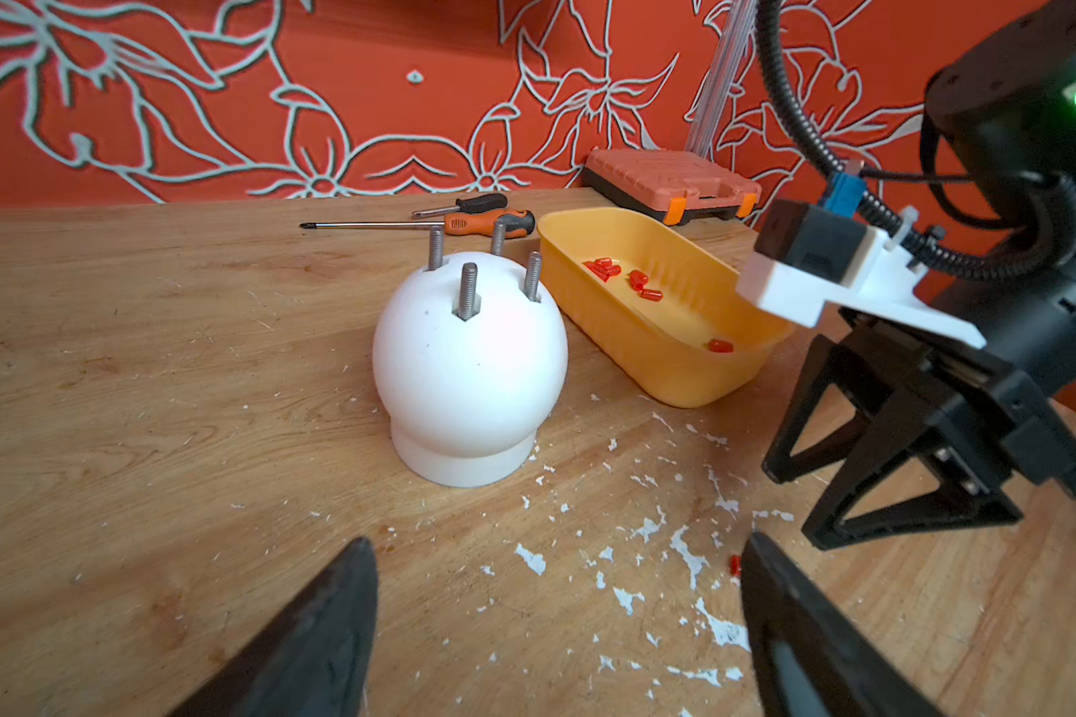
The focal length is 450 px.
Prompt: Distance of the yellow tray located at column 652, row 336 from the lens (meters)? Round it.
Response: 0.35 m.

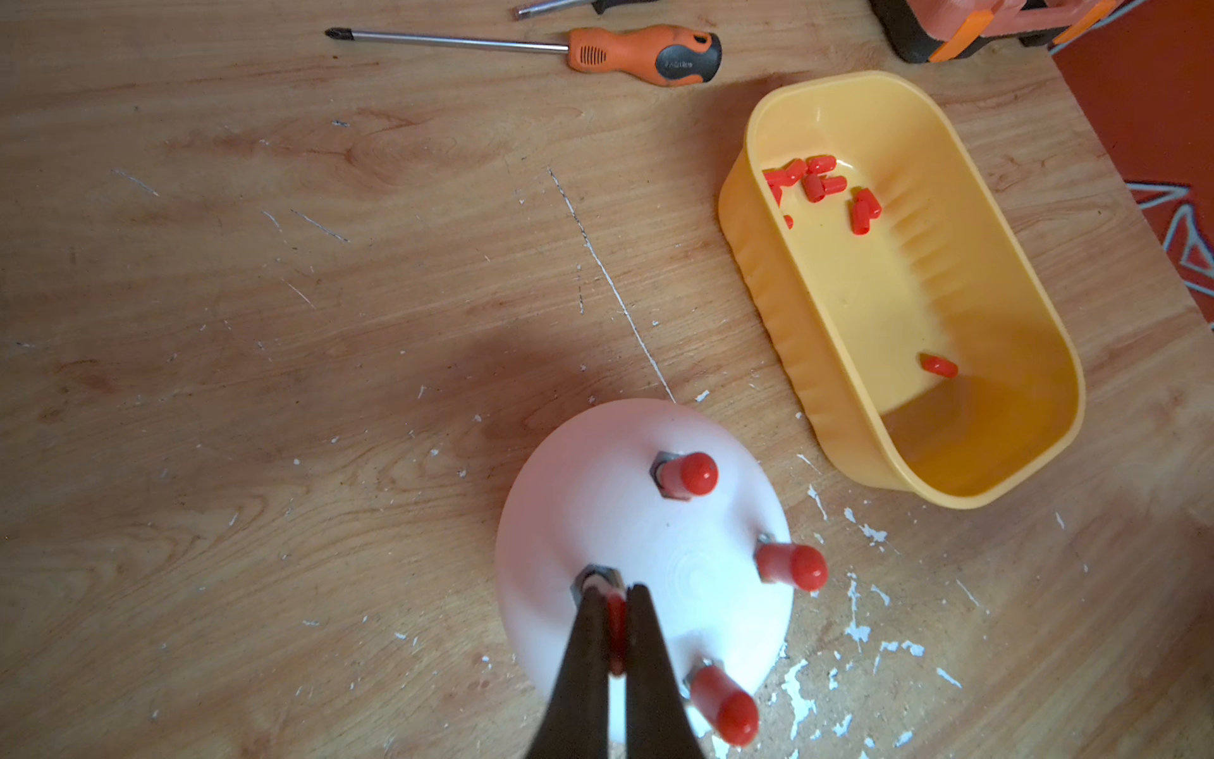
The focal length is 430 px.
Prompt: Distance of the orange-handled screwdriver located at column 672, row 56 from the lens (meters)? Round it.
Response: 0.29 m.

